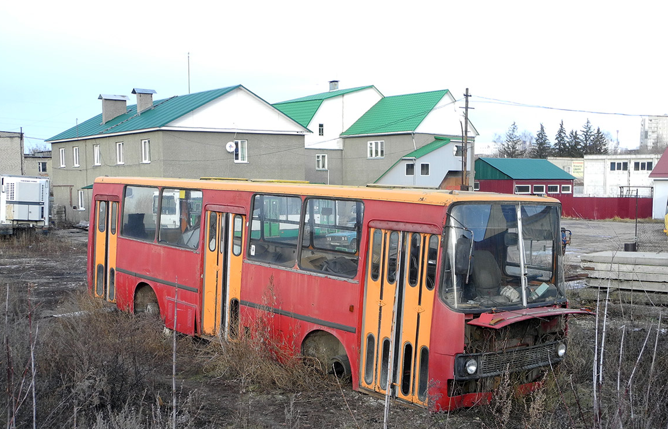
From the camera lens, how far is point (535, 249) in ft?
23.2

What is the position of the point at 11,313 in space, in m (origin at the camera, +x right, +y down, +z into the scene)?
(-4.17, 1.29, 8.33)

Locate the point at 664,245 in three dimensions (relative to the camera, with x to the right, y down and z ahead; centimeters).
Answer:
(1186, 110, 2301)

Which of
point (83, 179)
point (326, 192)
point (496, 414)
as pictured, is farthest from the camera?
point (83, 179)

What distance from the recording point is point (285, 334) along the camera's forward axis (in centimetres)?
822

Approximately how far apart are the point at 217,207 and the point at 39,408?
4373 mm

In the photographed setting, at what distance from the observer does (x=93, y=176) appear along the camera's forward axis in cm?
3849

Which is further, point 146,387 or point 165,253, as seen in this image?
point 165,253

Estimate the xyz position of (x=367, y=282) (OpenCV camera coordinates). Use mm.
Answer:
(378, 773, 7250)

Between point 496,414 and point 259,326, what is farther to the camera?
point 259,326

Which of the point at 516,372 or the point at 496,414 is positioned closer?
the point at 496,414

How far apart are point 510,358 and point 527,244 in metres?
1.26

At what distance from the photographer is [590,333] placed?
1011 centimetres

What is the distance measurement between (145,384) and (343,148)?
144 ft

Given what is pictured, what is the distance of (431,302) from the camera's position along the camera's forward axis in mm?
6523

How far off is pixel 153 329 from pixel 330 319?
10.5ft

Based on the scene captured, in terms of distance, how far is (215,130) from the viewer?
33.3 m

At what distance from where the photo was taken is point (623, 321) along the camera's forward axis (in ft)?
29.0

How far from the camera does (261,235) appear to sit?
8833 millimetres

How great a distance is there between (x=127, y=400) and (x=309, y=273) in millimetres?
2738

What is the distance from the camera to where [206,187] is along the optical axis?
32.5 feet

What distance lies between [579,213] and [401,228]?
4559 cm

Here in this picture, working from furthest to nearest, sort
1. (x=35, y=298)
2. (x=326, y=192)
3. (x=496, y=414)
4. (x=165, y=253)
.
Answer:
(x=35, y=298)
(x=165, y=253)
(x=326, y=192)
(x=496, y=414)
